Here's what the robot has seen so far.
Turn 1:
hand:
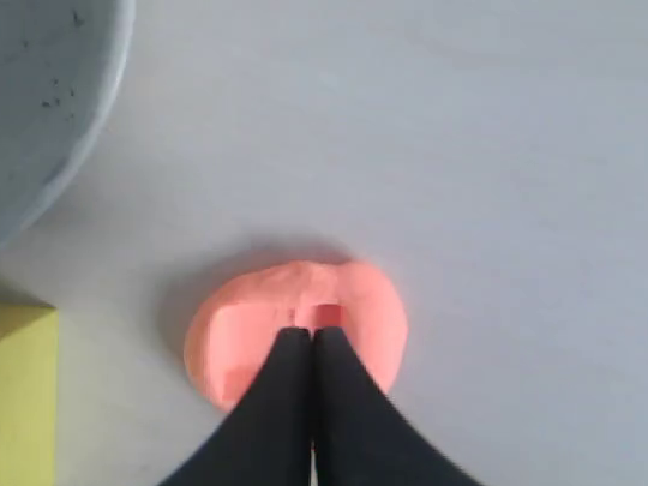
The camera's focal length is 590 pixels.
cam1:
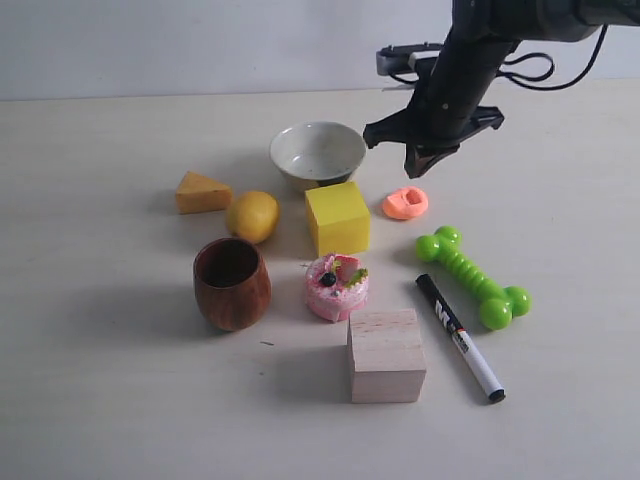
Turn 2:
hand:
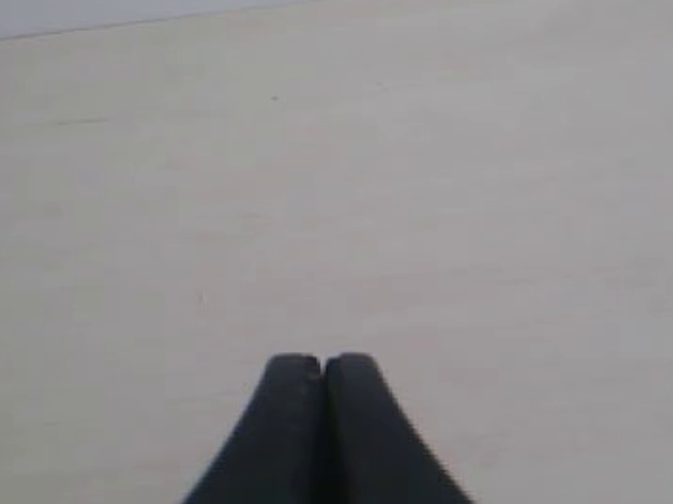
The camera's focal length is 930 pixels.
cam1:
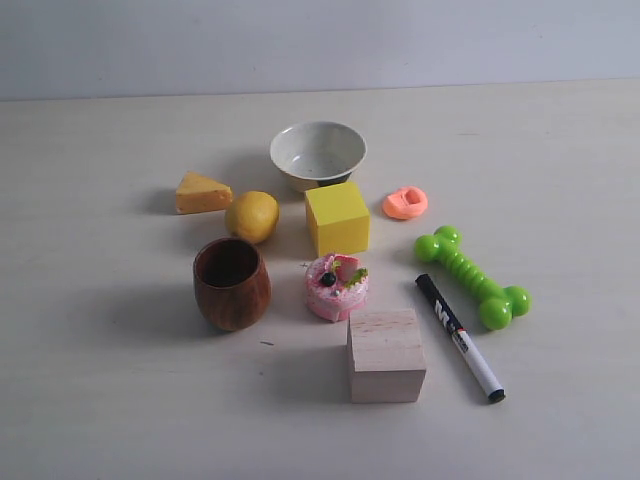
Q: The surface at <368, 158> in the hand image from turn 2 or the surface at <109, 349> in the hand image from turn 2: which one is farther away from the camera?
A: The surface at <368, 158> in the hand image from turn 2 is deeper.
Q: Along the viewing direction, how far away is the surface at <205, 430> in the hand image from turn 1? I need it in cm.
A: Depth: 18.6 cm.
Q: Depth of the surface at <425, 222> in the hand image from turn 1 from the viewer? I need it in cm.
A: Somewhere near 17.2 cm.
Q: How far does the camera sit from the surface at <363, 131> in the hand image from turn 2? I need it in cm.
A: I'd estimate 53.9 cm.
